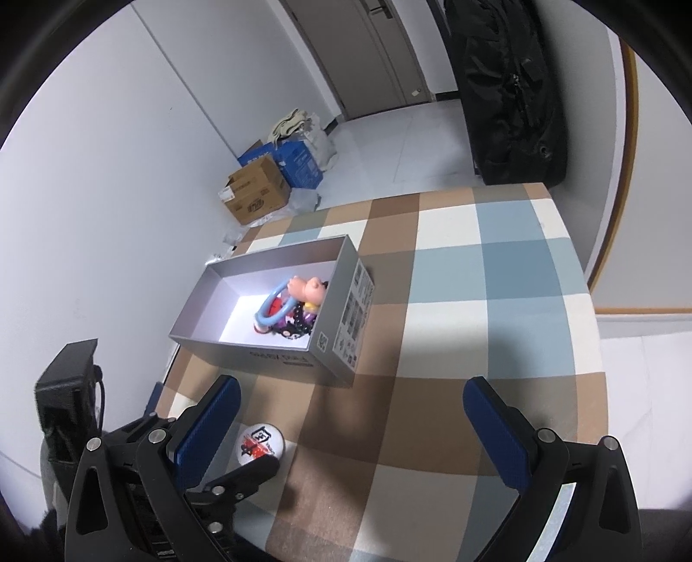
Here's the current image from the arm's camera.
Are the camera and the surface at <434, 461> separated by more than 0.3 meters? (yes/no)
no

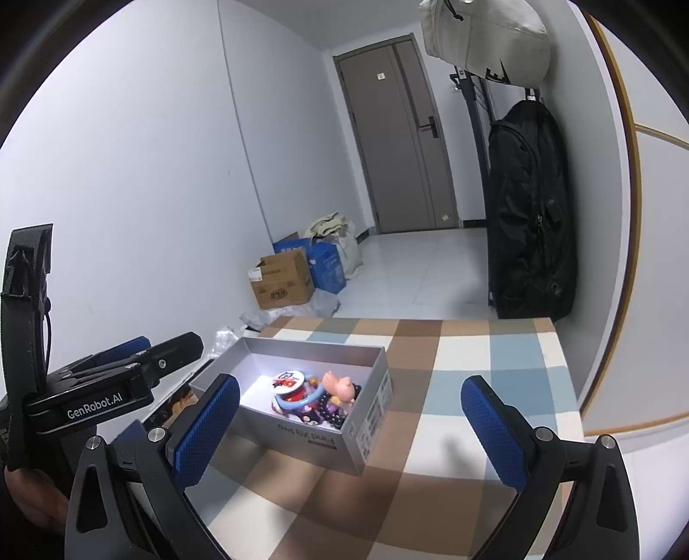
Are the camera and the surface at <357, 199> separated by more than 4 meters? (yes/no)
no

